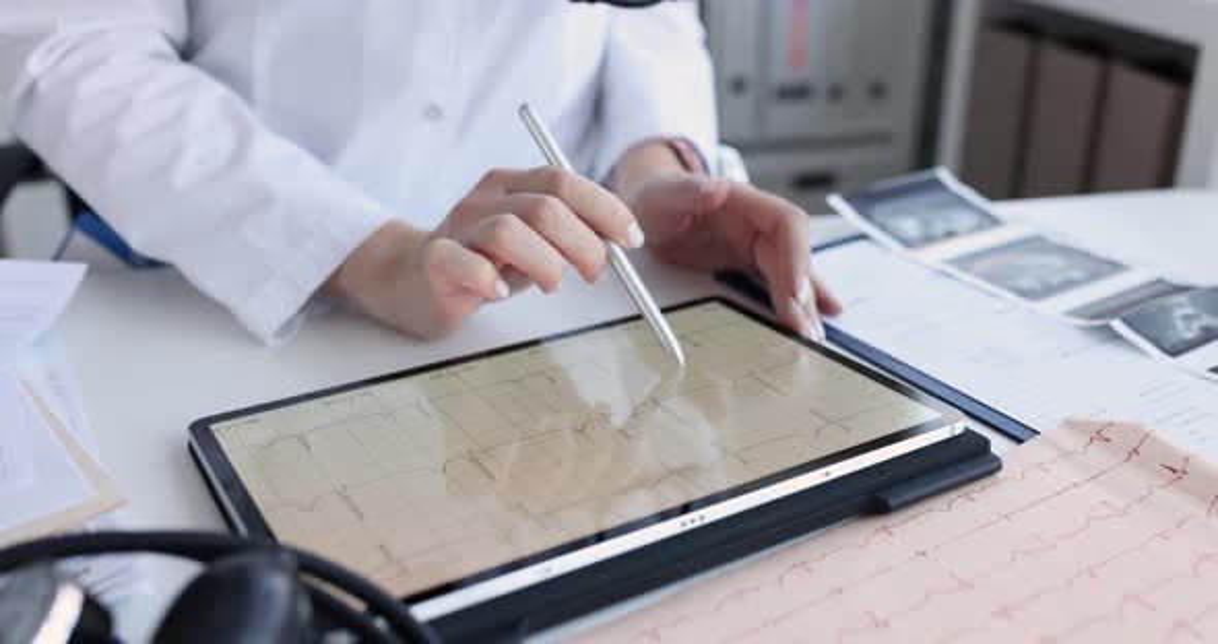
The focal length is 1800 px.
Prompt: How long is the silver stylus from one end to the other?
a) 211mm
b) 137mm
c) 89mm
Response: b)

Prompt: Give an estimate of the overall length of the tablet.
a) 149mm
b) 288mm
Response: b)

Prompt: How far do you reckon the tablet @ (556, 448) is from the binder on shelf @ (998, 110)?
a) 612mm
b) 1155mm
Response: b)

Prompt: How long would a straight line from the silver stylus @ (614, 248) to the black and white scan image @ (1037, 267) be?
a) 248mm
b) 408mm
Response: a)

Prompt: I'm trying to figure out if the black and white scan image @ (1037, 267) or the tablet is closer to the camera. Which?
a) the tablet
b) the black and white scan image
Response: a)

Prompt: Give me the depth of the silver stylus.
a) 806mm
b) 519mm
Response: a)

